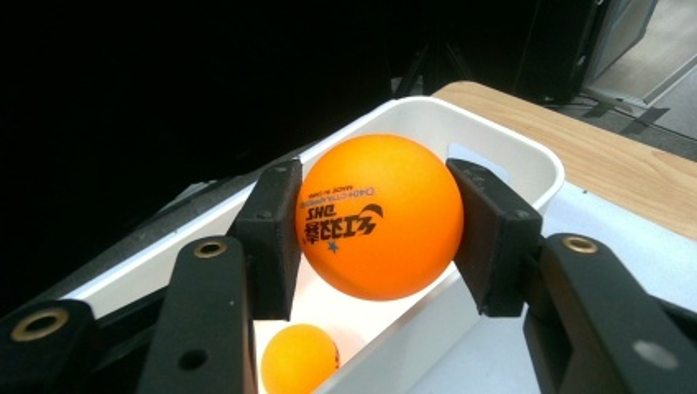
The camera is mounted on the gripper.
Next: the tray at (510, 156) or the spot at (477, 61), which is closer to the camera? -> The tray at (510, 156).
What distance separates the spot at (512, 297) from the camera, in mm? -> Approximately 79 millimetres.
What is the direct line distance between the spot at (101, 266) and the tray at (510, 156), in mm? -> Approximately 1411 millimetres.
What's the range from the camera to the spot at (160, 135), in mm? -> Approximately 1009 millimetres.
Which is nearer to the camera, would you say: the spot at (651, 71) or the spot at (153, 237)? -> The spot at (153, 237).
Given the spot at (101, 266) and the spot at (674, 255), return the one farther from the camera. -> The spot at (101, 266).
